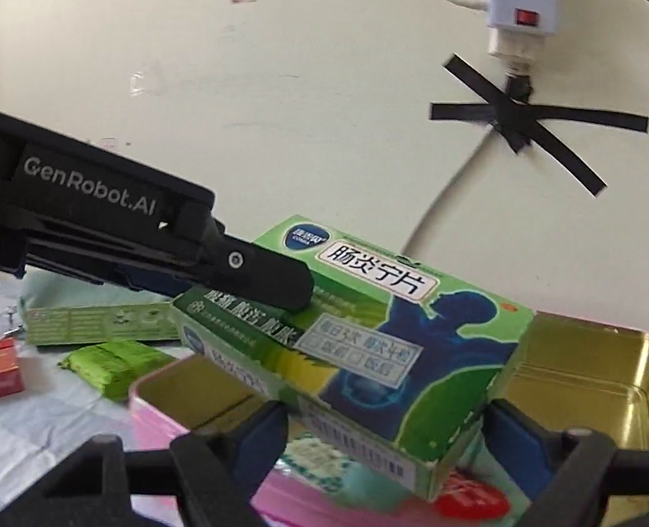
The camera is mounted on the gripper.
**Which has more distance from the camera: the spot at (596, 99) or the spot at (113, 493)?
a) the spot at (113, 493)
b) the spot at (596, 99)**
b

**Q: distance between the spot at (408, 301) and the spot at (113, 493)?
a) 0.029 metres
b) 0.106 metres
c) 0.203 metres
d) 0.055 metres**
b

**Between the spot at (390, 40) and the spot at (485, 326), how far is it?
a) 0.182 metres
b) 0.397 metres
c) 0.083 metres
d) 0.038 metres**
b

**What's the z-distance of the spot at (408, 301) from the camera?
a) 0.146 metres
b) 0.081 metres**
a

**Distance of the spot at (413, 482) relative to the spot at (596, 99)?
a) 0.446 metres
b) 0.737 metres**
a

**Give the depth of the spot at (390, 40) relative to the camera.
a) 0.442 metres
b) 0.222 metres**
a

